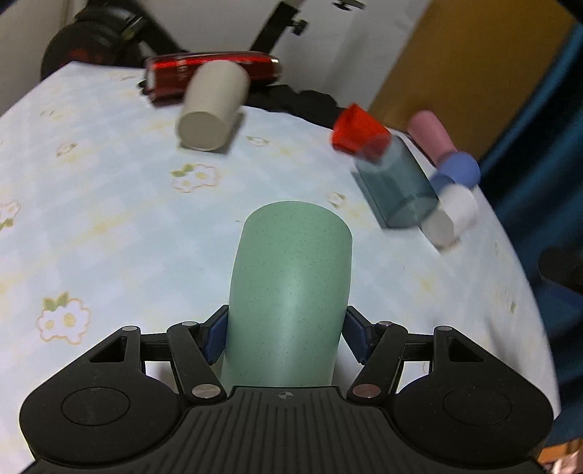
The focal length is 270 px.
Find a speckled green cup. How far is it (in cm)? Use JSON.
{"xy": [290, 282], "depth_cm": 11.7}
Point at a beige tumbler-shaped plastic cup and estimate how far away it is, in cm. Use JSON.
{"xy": [217, 89], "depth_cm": 23.1}
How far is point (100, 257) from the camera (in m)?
0.16
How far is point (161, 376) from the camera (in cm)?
13.4
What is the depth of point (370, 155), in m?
0.27
